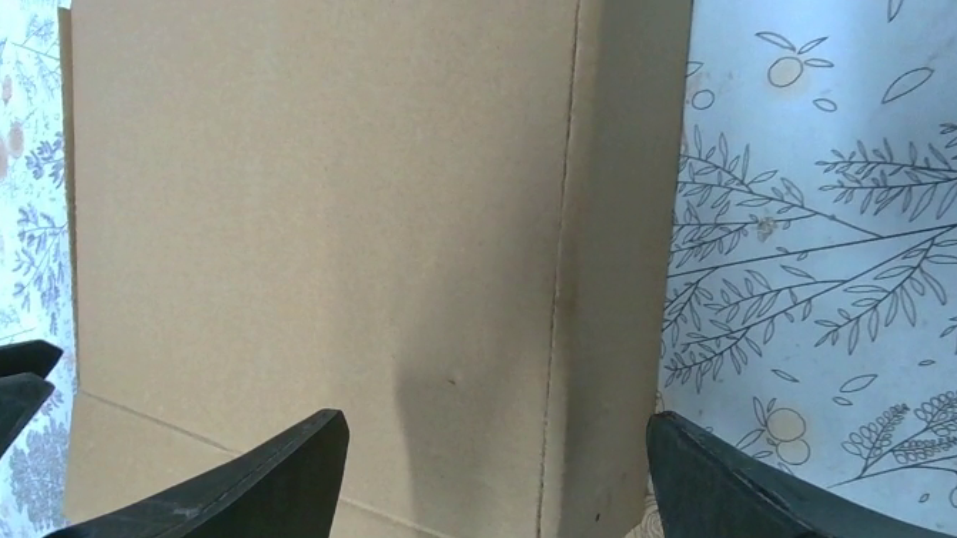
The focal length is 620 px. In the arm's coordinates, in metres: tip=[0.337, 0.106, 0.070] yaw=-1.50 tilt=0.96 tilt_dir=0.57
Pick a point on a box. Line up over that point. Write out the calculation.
Box: at (374, 199)
Where the gripper would land: (498, 423)
Offset right in the picture ≈ -0.041 m
Offset up in the picture ≈ 0.058 m
Picture right, in the arm's axes = (cos(yaw), sin(yaw)) = (cos(-1.50), sin(-1.50)) = (0.071, -0.997)
Picture up, in the arm's axes = (-sin(yaw), cos(yaw)) = (0.997, 0.071)
Move = offset right * picture right + offset up * picture up = -0.041 * (0.071, -0.997) + 0.058 * (0.997, 0.071) = (0.055, 0.045) m
Target = tip + move = (0.337, 0.106) + (0.055, 0.045) = (0.392, 0.151) m
Distance to move = sqrt(0.055^2 + 0.045^2) = 0.071 m
Lined up before moving (within 0.02 m)? 0.071 >= 0.02, so no
